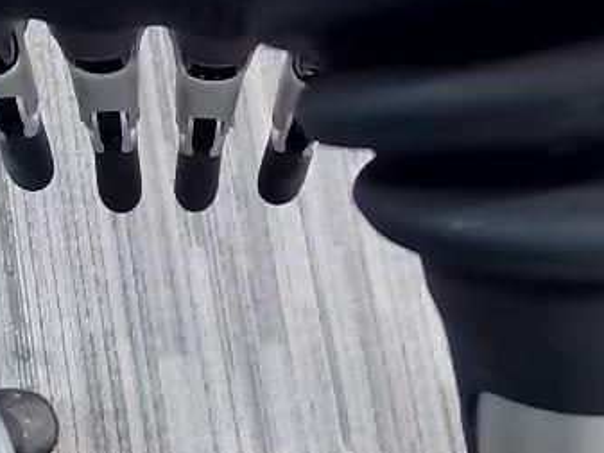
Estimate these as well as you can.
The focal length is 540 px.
Input: From where this photo was taken, how far away is the spot at (251,360)? Use a full sentence.
Output: The distance from the camera to the spot at (251,360) comes out to 46.6 cm.
Input: Estimate depth: the spot at (334,376). Use a full sentence.
Output: Along the camera's viewing axis, the spot at (334,376) is 51.1 cm out.
Input: How far is the spot at (97,239) beyond the spot at (239,8) as seen from the camera? Use a full sentence.
Output: Seen from the camera, the spot at (97,239) lies further off than the spot at (239,8) by about 35.3 cm.
